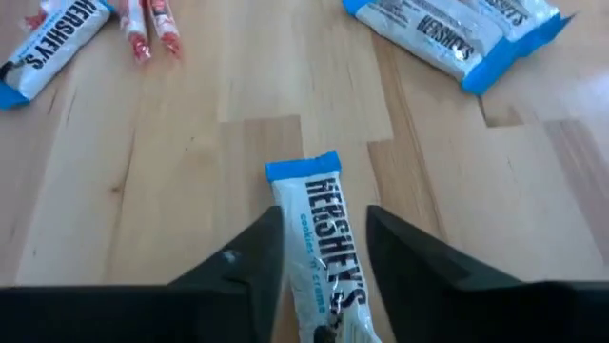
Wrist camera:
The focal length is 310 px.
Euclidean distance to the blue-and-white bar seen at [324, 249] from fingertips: 0.02 m
